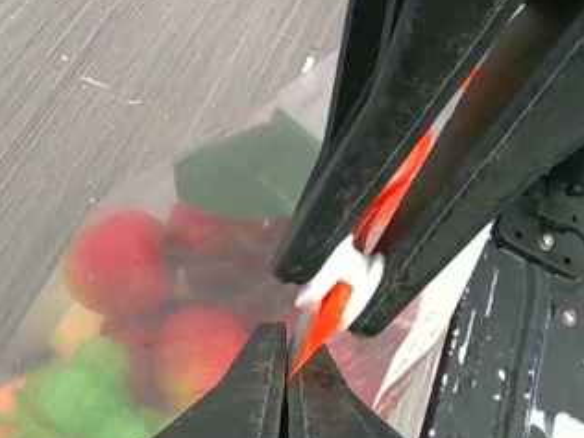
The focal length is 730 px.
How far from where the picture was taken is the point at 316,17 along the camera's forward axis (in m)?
0.558

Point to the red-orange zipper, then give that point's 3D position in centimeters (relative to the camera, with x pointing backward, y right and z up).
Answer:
[324,304], at (-11.8, 0.5, -1.4)

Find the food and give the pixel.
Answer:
(143,328)

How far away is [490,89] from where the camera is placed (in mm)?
117

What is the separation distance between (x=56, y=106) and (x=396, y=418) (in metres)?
0.273

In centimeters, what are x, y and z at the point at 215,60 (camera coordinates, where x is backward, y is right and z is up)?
(-50.1, -5.2, 10.8)

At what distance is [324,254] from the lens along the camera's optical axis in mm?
123

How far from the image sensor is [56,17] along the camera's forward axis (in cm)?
47.2

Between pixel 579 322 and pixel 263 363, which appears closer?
pixel 263 363

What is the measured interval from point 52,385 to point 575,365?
327mm

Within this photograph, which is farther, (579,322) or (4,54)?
(579,322)

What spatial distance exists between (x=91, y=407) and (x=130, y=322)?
5.0 cm

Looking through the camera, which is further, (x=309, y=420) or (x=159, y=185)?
(x=159, y=185)

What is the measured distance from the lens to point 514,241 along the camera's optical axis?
1.641 ft

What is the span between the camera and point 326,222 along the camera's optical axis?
120 mm

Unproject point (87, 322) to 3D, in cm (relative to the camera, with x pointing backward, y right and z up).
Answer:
(-37.6, -10.6, -5.4)

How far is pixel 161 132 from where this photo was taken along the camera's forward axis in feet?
1.494

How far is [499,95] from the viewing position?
0.111 m

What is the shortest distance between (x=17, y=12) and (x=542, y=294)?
1.281 ft
